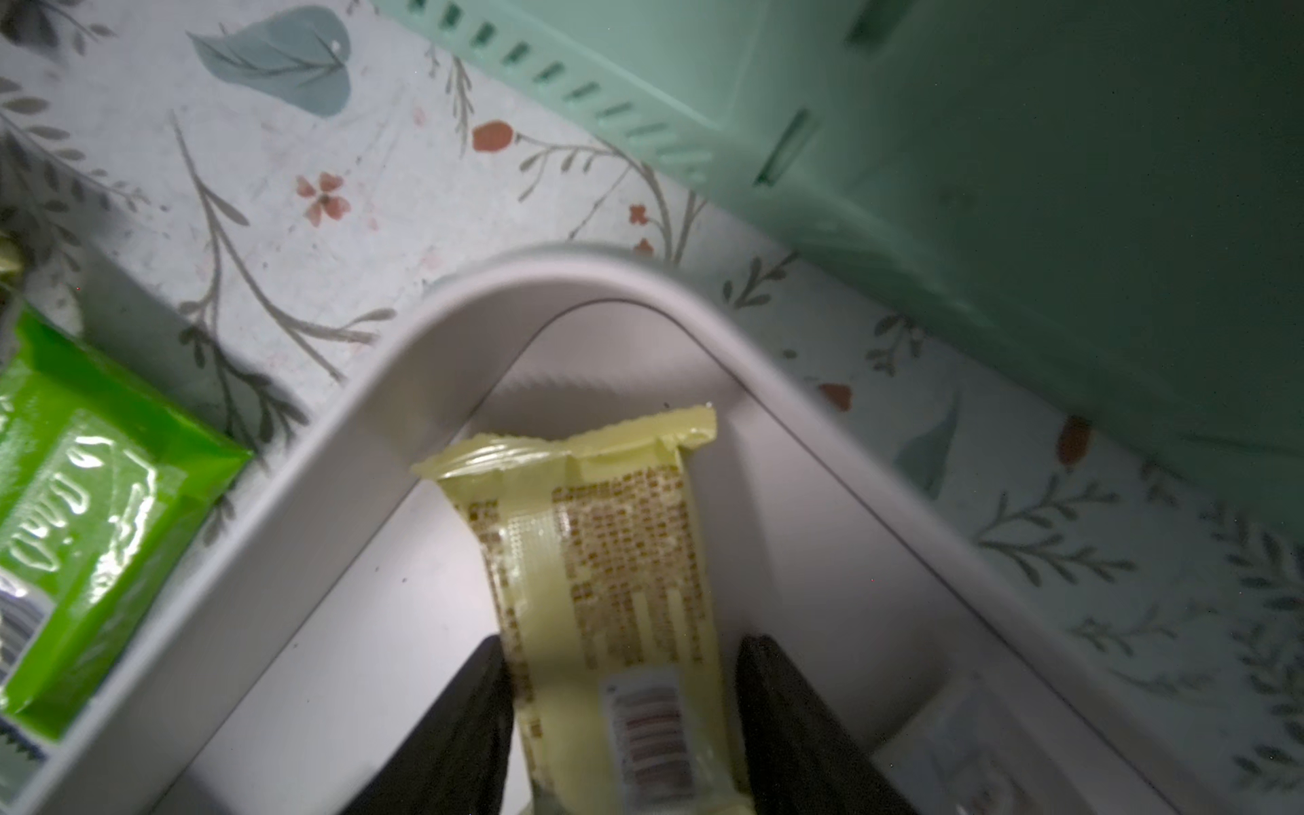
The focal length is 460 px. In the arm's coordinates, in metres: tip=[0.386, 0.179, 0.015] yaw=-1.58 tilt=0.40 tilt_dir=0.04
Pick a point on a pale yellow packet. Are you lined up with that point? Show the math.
Pale yellow packet: pixel (613, 564)
Where the gripper would land: (635, 659)
Gap right in the image ≈ -0.004 m
Gap up in the image ≈ 0.025 m
Image right, in the arm's axes = (cos(yaw), sin(yaw)) = (cos(-1.58), sin(-1.58)) = (-0.009, -1.000)
Image up, in the arm's axes = (-sin(yaw), cos(yaw)) = (1.000, -0.009)
Move = gap right · image right + gap up · image up = -0.004 · (-0.009, -1.000) + 0.025 · (1.000, -0.009) = (0.025, 0.004) m
Target = tip + move = (0.386, 0.179) + (0.025, 0.004) = (0.411, 0.183) m
Distance to move = √(0.025² + 0.004²) = 0.025 m
Lined up (within 0.02 m)? 0.025 ≥ 0.02, so no
